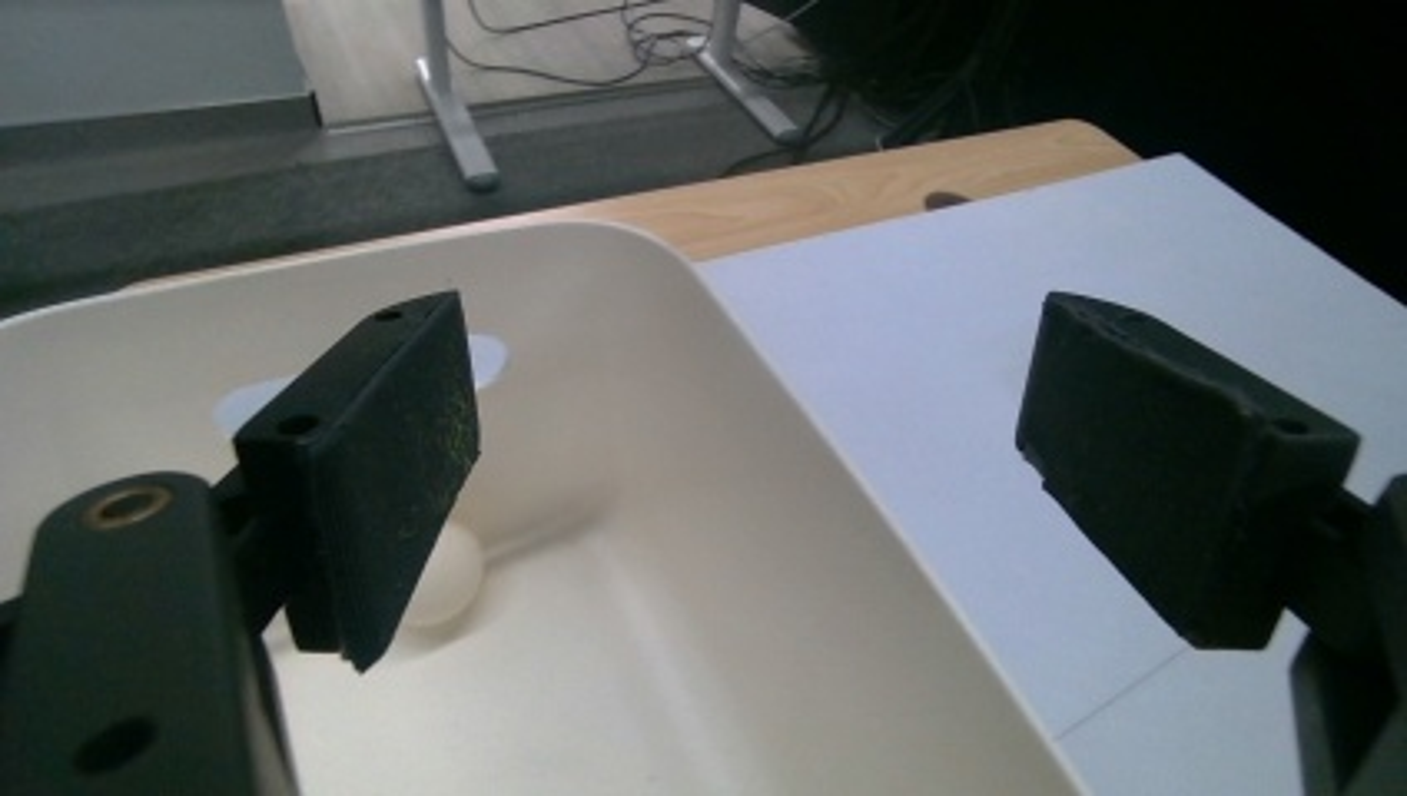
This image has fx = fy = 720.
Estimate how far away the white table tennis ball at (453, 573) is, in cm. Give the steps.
Real size: about 3.7 cm
Endpoints: (427, 626), (473, 534)
Size in the image = sqrt((473 - 427)^2 + (626 - 534)^2) = 103 px
Depth = focal length * real size / size in the image = 720 * 3.7 / 103 = 25.9 cm
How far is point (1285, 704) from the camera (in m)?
0.307
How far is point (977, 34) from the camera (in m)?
1.629
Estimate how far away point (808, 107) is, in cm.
204.2
